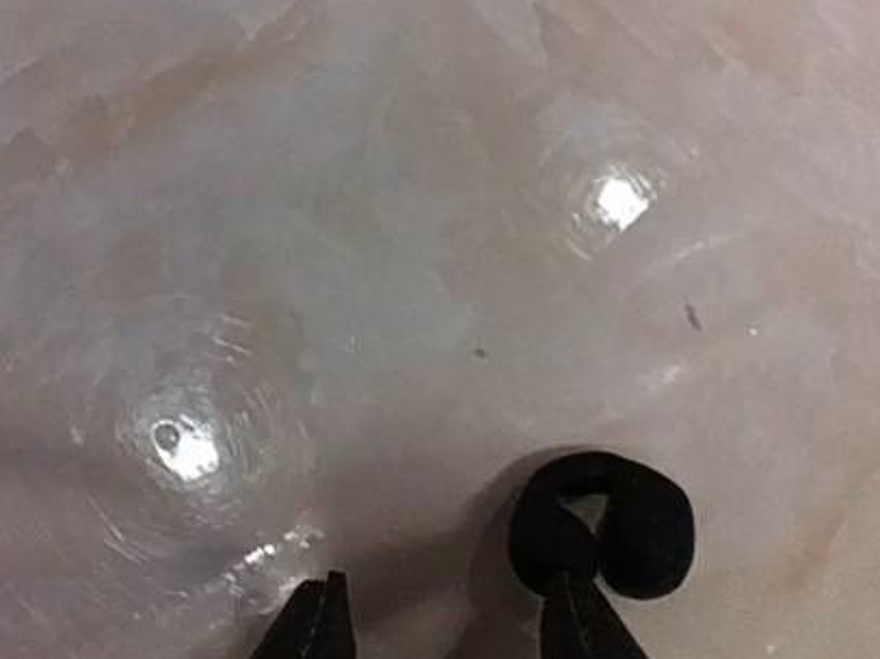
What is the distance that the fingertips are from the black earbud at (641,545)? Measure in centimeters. 3.0 centimetres
